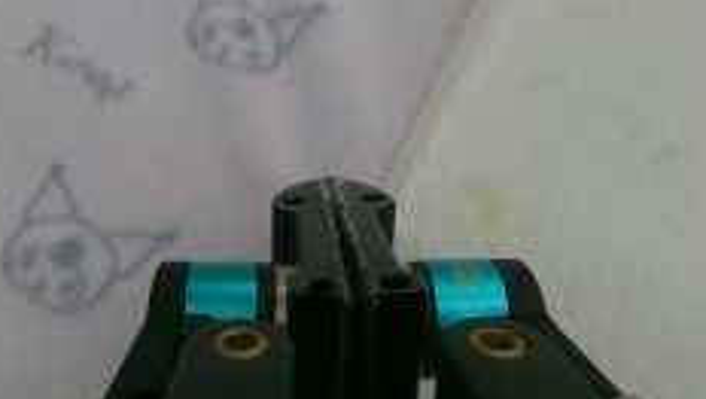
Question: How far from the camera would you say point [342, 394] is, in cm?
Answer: 8.0 cm

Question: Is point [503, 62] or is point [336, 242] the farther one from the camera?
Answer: point [503, 62]

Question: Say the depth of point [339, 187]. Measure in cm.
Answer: 10.3 cm

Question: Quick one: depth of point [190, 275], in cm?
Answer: 8.2 cm

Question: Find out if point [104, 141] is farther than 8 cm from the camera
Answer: yes

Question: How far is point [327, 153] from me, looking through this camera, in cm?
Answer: 12.9 cm

